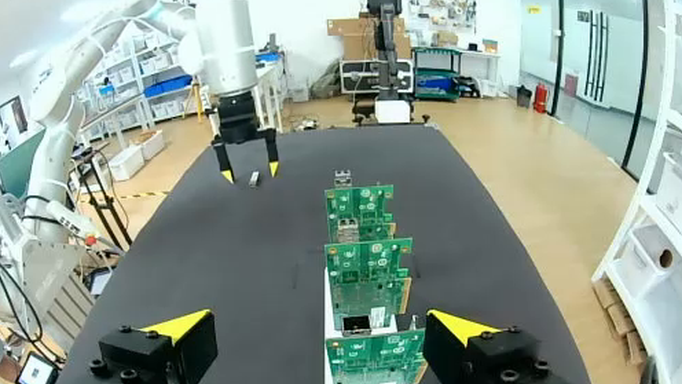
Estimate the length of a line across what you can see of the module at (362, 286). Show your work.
Real size: about 6.7 cm
Edge pixels: (332, 289), (410, 283)
Size in the image = sqrt((410 - 332)^2 + (289 - 283)^2) = 78 px
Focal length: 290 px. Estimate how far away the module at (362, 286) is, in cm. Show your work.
Depth = focal length * real size / size in the image = 290 * 6.7 / 78 = 24.9 cm
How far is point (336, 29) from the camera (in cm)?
325.2
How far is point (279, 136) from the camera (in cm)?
79.7
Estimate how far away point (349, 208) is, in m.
0.279
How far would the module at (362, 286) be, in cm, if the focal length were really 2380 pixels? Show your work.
Depth = focal length * real size / size in the image = 2380 * 6.7 / 78 = 204.4 cm
